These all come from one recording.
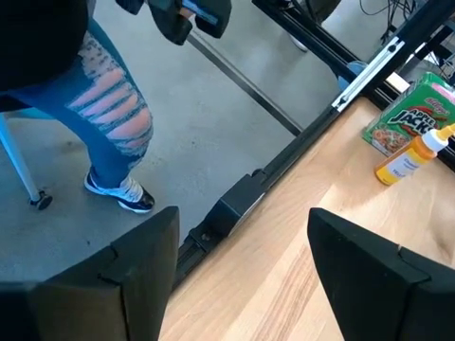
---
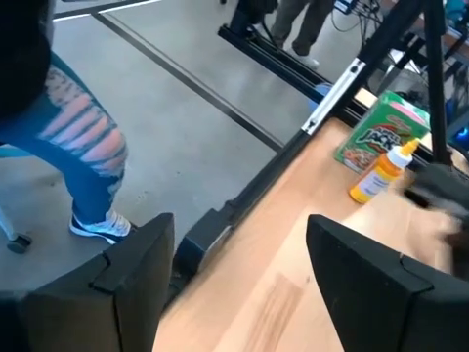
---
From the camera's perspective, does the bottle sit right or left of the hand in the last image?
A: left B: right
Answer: B
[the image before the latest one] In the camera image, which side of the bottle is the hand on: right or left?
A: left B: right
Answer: A
